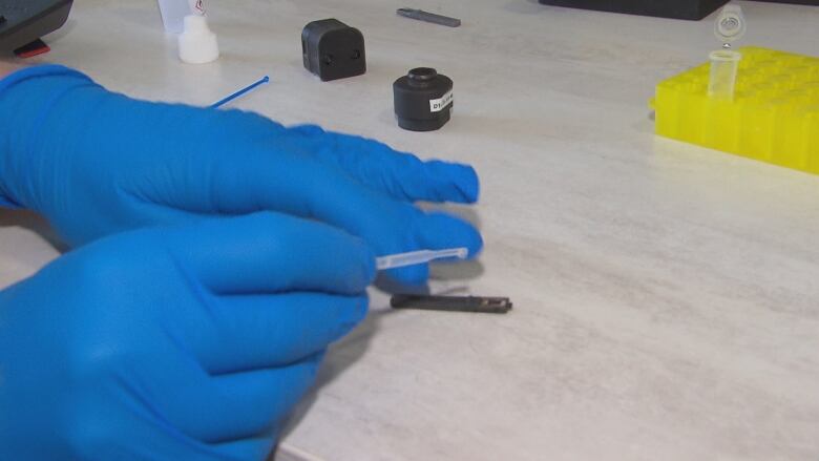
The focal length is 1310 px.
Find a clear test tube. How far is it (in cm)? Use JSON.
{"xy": [723, 74], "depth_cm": 64.7}
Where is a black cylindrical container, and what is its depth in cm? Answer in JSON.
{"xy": [422, 100], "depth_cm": 66.8}
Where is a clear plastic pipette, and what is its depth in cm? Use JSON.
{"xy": [418, 257], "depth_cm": 54.6}
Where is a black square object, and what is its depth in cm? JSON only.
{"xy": [333, 49], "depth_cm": 75.1}
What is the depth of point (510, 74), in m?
0.754
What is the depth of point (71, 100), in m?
0.605
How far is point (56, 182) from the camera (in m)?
0.584
